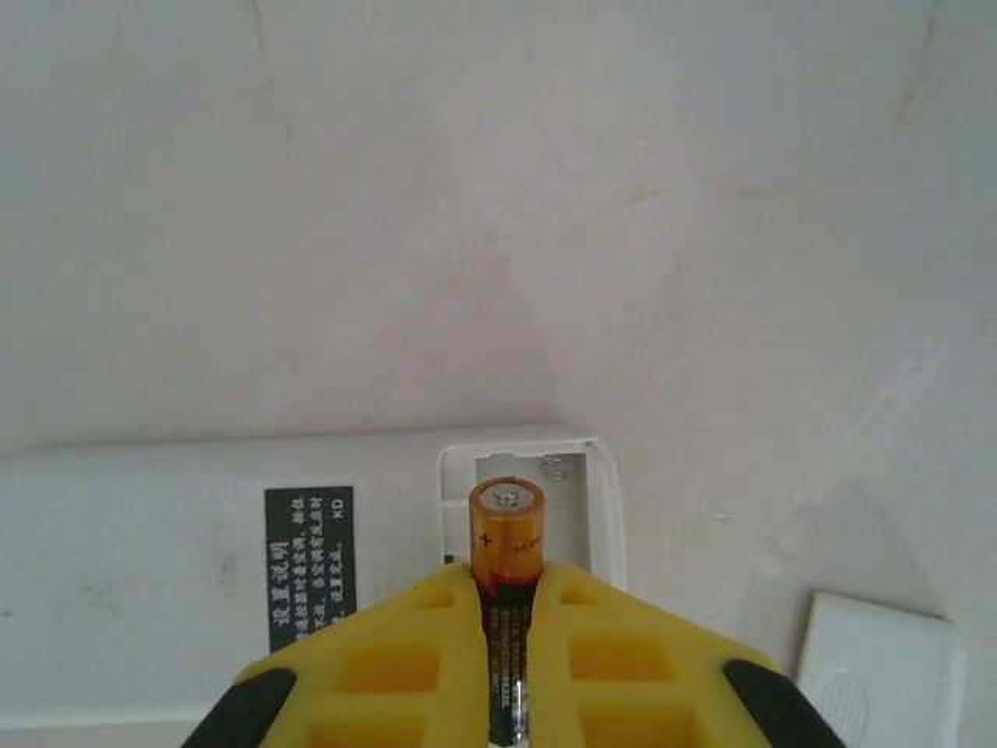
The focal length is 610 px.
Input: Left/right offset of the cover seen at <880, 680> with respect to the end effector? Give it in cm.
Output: Just about 8.1 cm right.
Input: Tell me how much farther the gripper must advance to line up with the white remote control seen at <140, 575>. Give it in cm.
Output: Close to 2.0 cm.
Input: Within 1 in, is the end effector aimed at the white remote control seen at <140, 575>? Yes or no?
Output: No.
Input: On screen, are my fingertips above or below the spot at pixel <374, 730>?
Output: In the photo, the fingertips are above the spot at pixel <374, 730>.
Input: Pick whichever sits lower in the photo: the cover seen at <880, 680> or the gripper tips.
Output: The cover seen at <880, 680> is lower in the photo.
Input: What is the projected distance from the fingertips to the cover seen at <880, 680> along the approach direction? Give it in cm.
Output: 2.1 cm or so.
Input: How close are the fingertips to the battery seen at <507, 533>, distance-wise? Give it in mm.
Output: About 18 mm straight-line.
